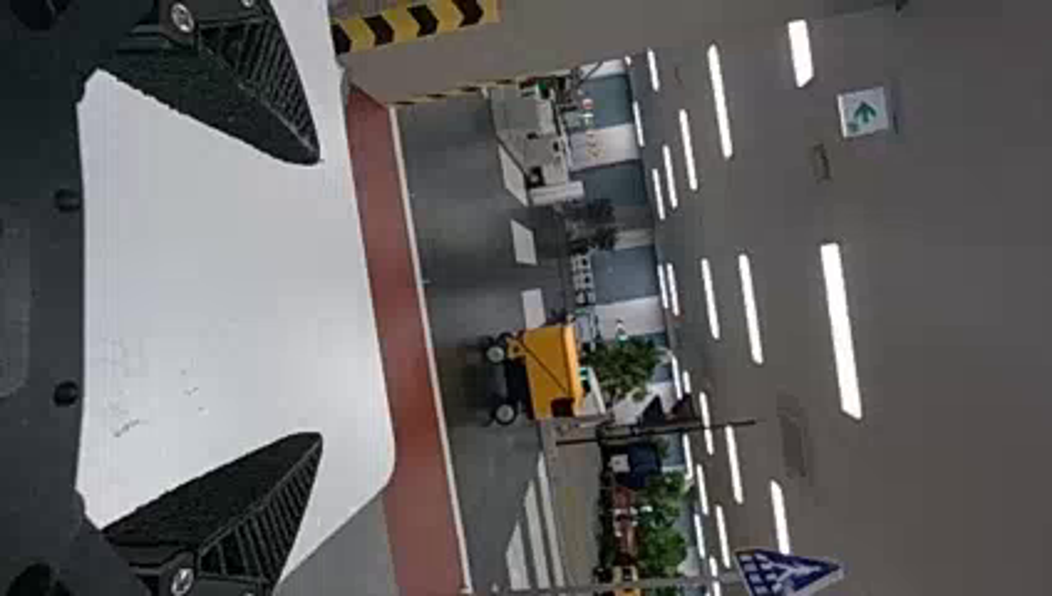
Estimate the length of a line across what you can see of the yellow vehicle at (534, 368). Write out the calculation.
Physical size ≈ 72.1 cm
Opposite edges: (530, 330), (540, 419)
Size in pixels = sqrt((540 - 530)^2 + (419 - 330)^2) = 90 px
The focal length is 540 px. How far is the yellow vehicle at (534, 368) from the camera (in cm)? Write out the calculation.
Depth = focal length * physical size / size in pixels = 540 * 72.1 / 90 = 432.6 cm
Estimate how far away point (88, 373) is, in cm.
27.1
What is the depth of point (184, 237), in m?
0.342
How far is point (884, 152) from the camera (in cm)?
299.3
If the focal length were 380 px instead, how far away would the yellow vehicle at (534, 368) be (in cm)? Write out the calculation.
Depth = focal length * physical size / size in pixels = 380 * 72.1 / 90 = 304.4 cm
